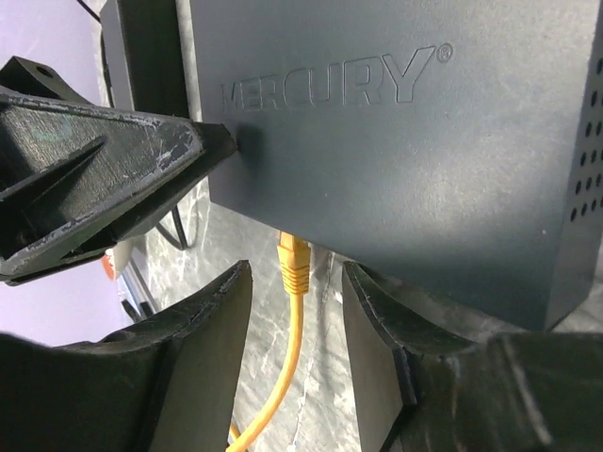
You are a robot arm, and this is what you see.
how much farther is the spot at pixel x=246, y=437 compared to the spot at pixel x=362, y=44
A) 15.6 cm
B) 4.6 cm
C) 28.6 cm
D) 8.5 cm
D
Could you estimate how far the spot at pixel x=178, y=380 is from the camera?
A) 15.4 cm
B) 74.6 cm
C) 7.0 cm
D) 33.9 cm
C
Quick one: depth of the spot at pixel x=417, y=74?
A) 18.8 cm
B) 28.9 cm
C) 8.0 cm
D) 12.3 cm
C
